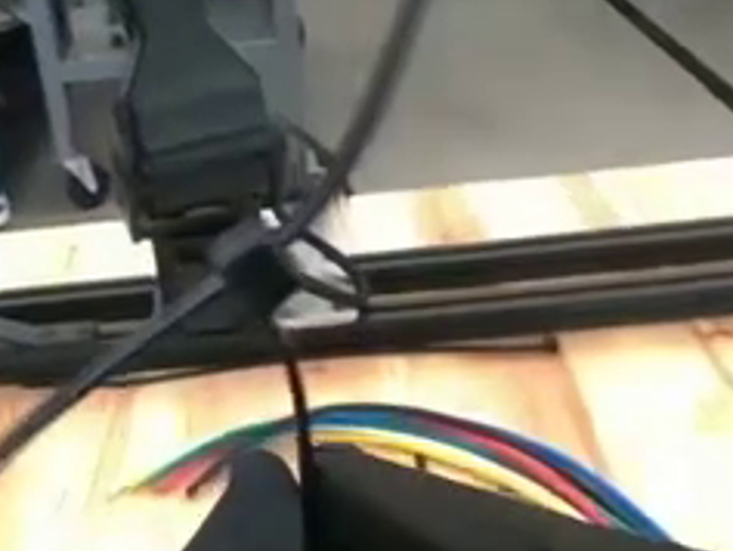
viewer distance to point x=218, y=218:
529 mm
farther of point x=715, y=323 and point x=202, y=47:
point x=715, y=323
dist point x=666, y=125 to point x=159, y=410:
2398 mm
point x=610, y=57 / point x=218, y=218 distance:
2795 mm
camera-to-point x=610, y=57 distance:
3140 mm
